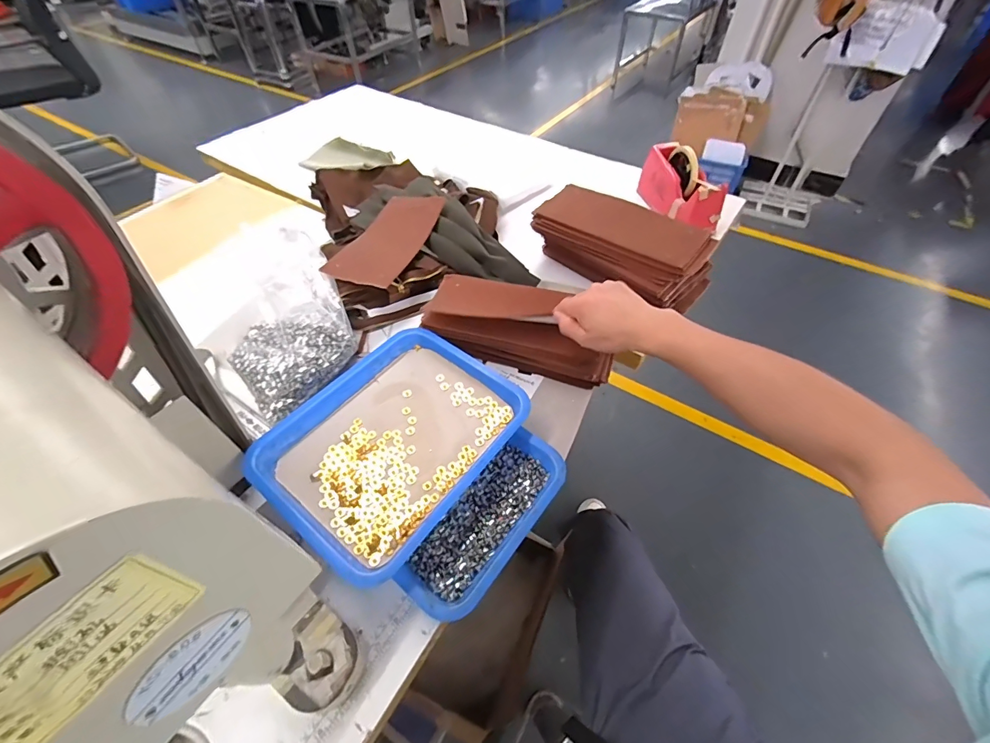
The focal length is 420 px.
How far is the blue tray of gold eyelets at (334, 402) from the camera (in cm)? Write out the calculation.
Opposite edges: (304, 537), (481, 362)
Actual size: about 29.6 cm
Apparent size = sqrt((481 - 304)^2 + (537 - 362)^2) = 249 px
Distance from the camera = focal length * actual size / apparent size = 420 * 29.6 / 249 = 49.9 cm
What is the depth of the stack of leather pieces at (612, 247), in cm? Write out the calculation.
Opposite edges: (533, 212), (709, 281)
Actual size: about 31.4 cm
Apparent size = sqrt((709 - 533)^2 + (281 - 212)^2) = 189 px
Distance from the camera = focal length * actual size / apparent size = 420 * 31.4 / 189 = 69.8 cm
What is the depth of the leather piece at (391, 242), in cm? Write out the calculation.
Opposite edges: (349, 282), (438, 196)
Actual size: about 20.8 cm
Apparent size = sqrt((438 - 349)^2 + (282 - 196)^2) = 124 px
Distance from the camera = focal length * actual size / apparent size = 420 * 20.8 / 124 = 70.5 cm
